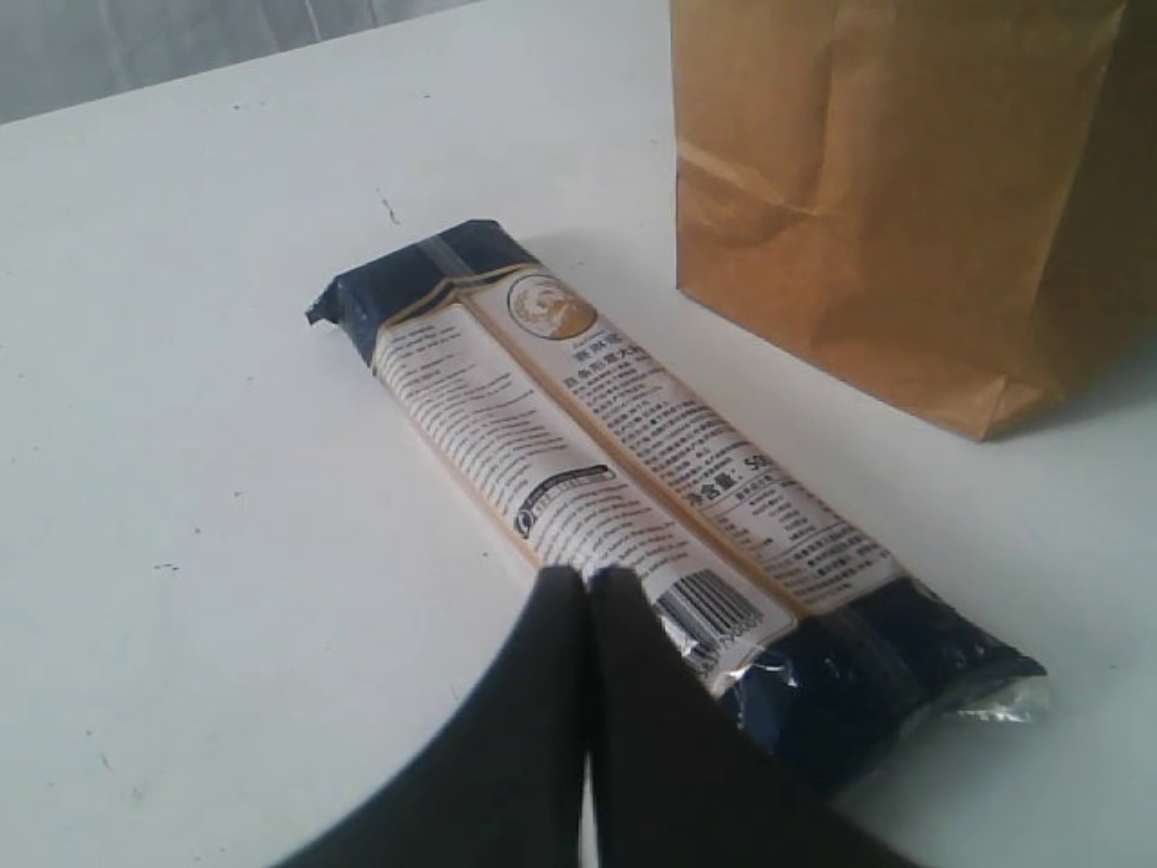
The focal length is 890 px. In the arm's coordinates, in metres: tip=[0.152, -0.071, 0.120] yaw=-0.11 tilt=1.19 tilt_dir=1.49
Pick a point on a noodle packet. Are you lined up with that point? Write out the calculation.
Noodle packet: at (633, 454)
Where the gripper would land if it went straight down: below the picture
Gap right in the picture ≈ 0.008 m
Gap up in the picture ≈ 0.125 m
Picture right, in the arm's axes = (cos(yaw), sin(yaw)) = (cos(-0.11), sin(-0.11)) = (0.994, -0.110)
Picture up, in the arm's axes = (-sin(yaw), cos(yaw)) = (0.110, 0.994)
Move = gap right × picture right + gap up × picture up = 0.008 × (0.994, -0.110) + 0.125 × (0.110, 0.994) = (0.022, 0.123) m
Target = tip + move = (0.152, -0.071) + (0.022, 0.123) = (0.174, 0.052) m
Distance to move = √(0.022² + 0.123²) = 0.125 m
Lined up (within 0.02 m)? 0.125 ≥ 0.02, so no
